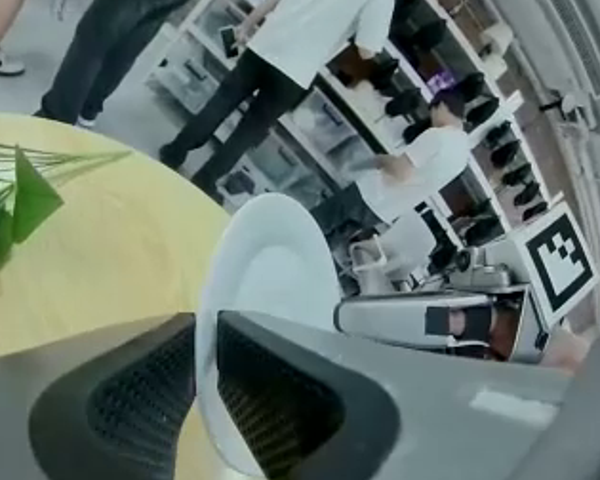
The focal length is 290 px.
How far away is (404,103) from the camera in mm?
1761

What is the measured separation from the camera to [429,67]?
6.851 feet

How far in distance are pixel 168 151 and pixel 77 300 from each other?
4.886 ft

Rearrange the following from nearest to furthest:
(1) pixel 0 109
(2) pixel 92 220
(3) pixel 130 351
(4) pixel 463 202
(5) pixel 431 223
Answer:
(3) pixel 130 351
(2) pixel 92 220
(1) pixel 0 109
(5) pixel 431 223
(4) pixel 463 202

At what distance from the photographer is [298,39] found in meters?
1.083

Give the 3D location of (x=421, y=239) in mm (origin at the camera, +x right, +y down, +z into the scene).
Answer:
(887, 14, 2182)

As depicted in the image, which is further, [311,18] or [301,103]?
[301,103]

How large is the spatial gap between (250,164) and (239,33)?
994 millimetres

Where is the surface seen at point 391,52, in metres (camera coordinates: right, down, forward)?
(0.652, -1.133, 1.631)

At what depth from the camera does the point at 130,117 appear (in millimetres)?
1412

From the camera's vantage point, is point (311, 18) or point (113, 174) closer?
point (113, 174)

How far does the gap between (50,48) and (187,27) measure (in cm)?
94.0

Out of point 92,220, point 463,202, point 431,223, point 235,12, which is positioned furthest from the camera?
point 463,202

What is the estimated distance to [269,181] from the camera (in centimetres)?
214.3

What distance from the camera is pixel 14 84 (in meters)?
0.769

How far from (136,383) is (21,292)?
0.471ft

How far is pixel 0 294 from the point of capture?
0.128 meters

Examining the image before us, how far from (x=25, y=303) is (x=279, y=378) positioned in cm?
17.9

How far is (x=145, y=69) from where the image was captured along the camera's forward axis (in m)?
1.683

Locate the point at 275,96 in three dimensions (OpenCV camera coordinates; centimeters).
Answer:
(-9.0, -67.2, 125.6)

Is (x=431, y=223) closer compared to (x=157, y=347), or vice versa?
(x=157, y=347)

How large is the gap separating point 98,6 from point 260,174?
1.573 metres

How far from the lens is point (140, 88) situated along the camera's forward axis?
1.625m
